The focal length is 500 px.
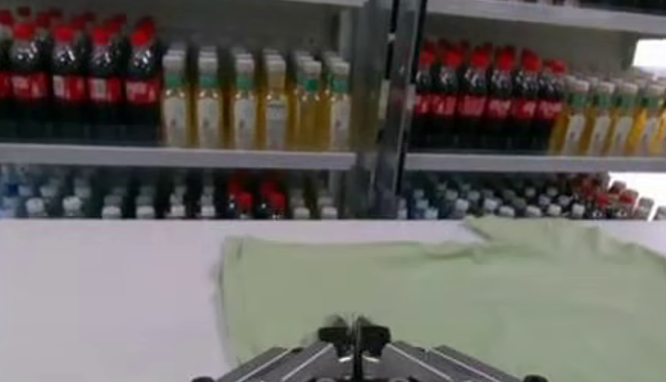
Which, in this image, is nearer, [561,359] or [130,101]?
[561,359]

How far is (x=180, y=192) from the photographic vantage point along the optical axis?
4.045 ft

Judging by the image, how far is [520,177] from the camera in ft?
5.13

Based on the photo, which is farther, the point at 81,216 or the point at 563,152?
the point at 563,152

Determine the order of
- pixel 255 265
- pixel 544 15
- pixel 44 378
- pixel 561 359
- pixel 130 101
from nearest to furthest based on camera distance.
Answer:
pixel 44 378 → pixel 561 359 → pixel 255 265 → pixel 130 101 → pixel 544 15

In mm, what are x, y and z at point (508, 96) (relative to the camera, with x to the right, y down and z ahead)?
(423, -227, 1234)

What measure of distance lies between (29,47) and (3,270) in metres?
0.68

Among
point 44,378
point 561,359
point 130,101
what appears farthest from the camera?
point 130,101

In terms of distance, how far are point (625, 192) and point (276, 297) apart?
4.442 ft

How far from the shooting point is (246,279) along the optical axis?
19.37 inches

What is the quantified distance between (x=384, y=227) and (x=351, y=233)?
52mm

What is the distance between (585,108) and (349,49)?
24.93 inches

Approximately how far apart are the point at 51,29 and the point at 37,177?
395 mm

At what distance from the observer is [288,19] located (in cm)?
134.8

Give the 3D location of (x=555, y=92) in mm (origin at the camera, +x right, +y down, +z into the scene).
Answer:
(548, -243, 1260)

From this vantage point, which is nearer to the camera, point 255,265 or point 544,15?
point 255,265

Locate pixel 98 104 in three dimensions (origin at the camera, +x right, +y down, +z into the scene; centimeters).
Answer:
(-48.4, -17.8, 102.8)

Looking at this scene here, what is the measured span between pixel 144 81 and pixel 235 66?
0.626 ft

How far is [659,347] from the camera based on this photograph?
1.500 ft

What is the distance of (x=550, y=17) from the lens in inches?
47.36

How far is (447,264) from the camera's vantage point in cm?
56.7

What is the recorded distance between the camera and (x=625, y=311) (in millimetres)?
513

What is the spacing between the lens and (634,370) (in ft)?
1.39
